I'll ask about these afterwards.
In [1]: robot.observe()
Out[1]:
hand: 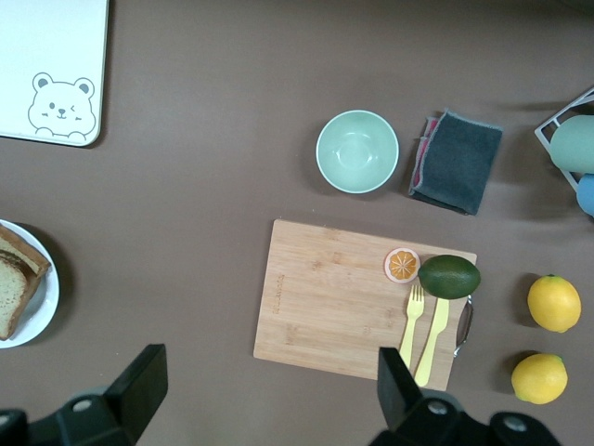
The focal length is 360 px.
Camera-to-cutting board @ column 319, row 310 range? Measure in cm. 59cm, roughly.
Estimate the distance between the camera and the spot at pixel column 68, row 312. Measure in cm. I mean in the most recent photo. Close to 63cm.
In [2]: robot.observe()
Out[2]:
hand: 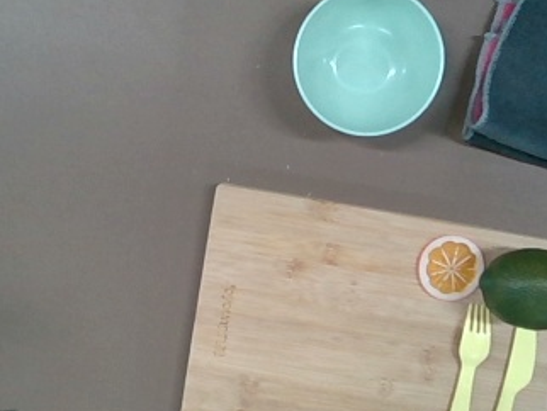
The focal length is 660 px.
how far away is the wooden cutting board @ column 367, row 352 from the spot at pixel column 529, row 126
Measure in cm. That's roughly 24cm.
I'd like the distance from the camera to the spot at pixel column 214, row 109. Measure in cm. I'd say 58cm.
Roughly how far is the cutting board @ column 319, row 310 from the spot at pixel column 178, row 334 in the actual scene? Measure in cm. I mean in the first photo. The distance is about 25cm.
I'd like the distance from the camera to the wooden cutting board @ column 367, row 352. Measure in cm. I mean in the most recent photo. Somewhere near 59cm.
